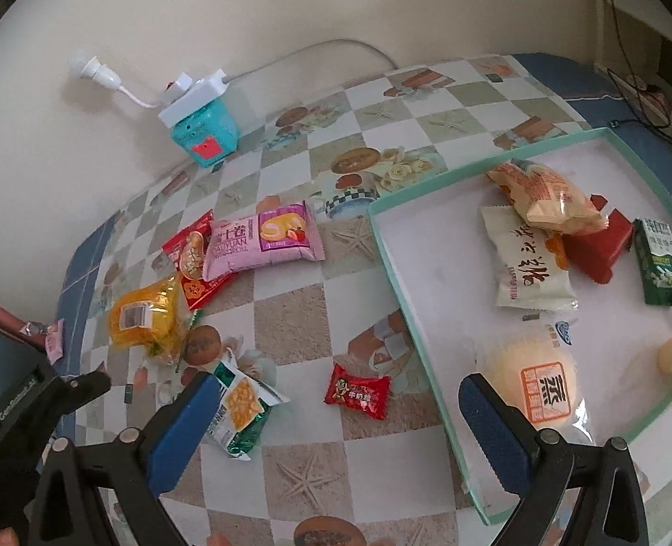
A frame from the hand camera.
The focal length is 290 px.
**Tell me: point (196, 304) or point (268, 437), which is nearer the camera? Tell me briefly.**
Going with point (268, 437).

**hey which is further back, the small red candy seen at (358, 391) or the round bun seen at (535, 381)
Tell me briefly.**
It would be the small red candy.

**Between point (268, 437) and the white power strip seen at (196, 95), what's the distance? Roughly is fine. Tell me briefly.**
Roughly 41cm in a straight line.

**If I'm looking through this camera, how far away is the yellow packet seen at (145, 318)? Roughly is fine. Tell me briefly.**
The yellow packet seen at (145, 318) sits about 21cm away.

